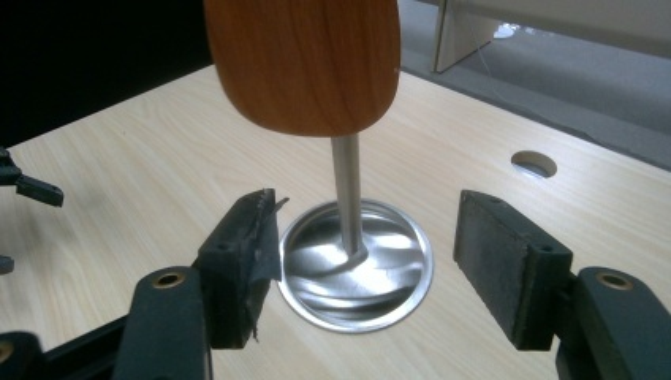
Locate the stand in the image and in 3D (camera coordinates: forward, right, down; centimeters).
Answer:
(345, 193), at (27.3, 0.9, 0.3)

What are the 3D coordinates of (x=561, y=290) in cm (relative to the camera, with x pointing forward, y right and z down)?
(7.0, 4.6, 2.1)

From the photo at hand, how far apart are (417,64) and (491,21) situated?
1.485 ft

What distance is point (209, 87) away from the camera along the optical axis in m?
0.570

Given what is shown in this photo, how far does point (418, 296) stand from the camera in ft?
0.950

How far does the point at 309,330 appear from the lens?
282 mm

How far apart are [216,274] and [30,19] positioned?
2.743 ft

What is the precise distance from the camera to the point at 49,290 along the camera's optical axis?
0.324 m

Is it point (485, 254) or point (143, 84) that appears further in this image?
point (143, 84)

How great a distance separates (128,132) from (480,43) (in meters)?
1.896

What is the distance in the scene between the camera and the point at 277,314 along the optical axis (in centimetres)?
29.3

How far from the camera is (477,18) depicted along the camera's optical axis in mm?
1709

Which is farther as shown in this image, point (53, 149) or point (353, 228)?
point (53, 149)

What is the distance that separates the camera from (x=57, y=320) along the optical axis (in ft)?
0.993

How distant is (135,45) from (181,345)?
89.7 cm

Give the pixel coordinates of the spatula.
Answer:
(306, 60)

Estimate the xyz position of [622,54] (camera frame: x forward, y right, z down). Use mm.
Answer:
(1768, 1490, -699)

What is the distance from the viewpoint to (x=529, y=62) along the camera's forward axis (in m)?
1.787
